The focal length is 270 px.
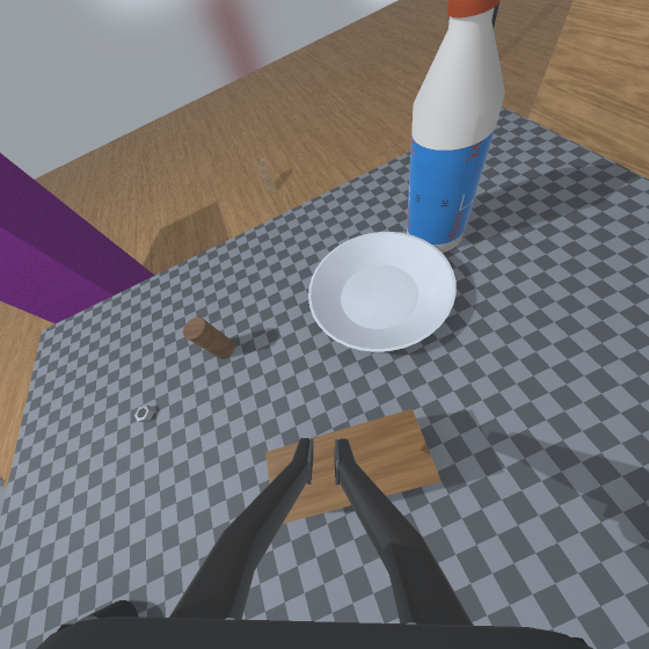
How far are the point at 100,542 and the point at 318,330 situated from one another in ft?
0.971

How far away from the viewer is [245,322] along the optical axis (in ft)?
1.110

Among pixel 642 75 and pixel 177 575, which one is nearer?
pixel 177 575

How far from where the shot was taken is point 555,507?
0.637 ft

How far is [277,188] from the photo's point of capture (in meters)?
2.071

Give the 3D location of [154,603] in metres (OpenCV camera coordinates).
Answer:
(-0.143, 0.235, 0.223)

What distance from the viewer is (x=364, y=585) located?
7.81 inches

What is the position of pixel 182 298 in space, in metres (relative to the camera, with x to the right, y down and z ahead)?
(-0.206, -0.038, 0.385)

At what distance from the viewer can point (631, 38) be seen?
0.319 metres

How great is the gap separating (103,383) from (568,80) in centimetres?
78.3

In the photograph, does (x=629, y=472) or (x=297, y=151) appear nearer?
(x=629, y=472)

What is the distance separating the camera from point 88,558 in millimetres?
252

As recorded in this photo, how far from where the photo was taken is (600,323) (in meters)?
0.243

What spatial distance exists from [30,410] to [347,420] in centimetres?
42.5

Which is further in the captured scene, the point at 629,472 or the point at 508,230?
the point at 508,230

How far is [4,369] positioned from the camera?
6.007 ft

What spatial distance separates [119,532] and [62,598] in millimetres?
65
